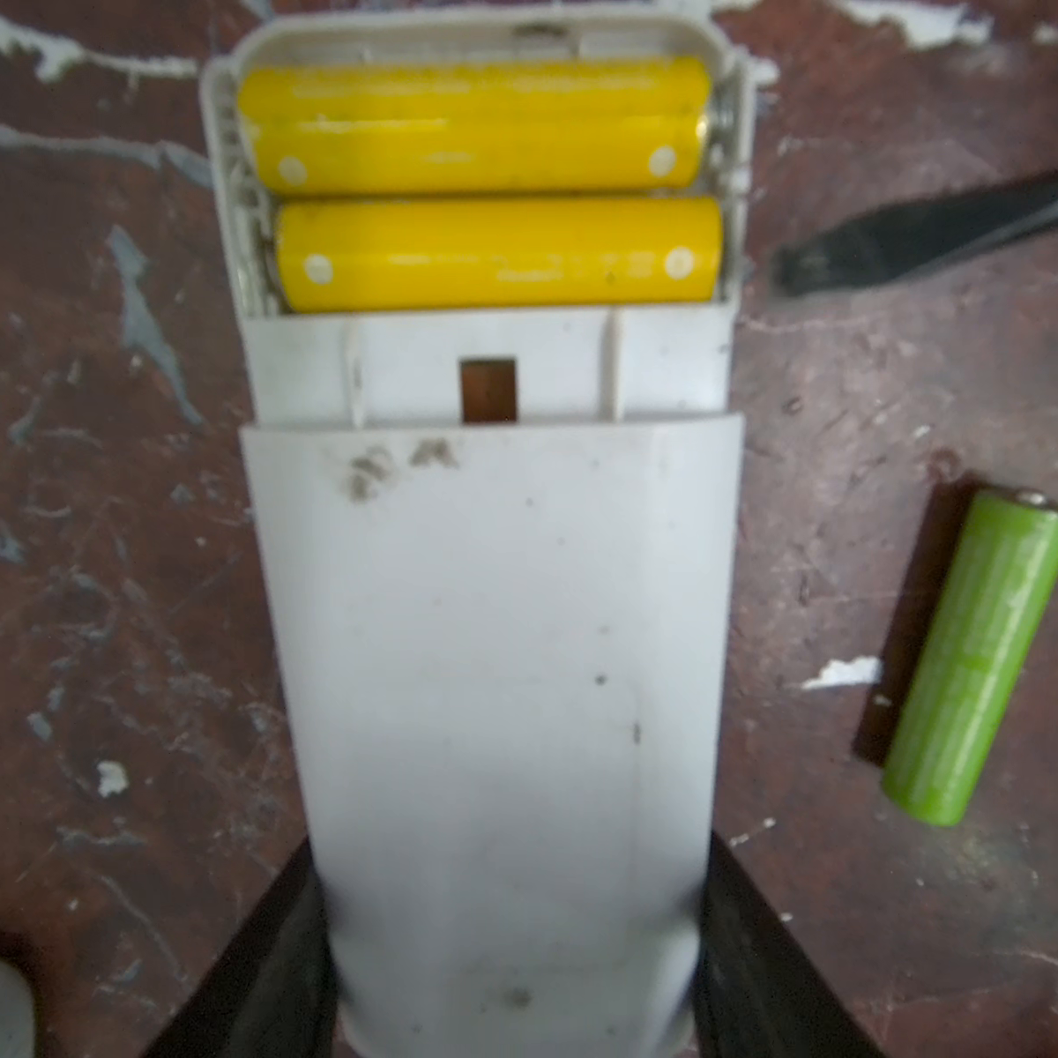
Using screen coordinates where y increases downward, is the dy needed to move a cursor from the yellow battery at pixel x=418, y=251 to the green battery at pixel x=1012, y=548 negative or positive?
Answer:
Positive.
If a sideways scanning beam hits the green battery at pixel x=1012, y=548 after the yellow battery at pixel x=418, y=251, is it travelling toward the right or left?
Answer:
Right.
Starting from the middle of the photo, should the arm slide left or right to touch the green battery at pixel x=1012, y=548?
Answer:
Right.
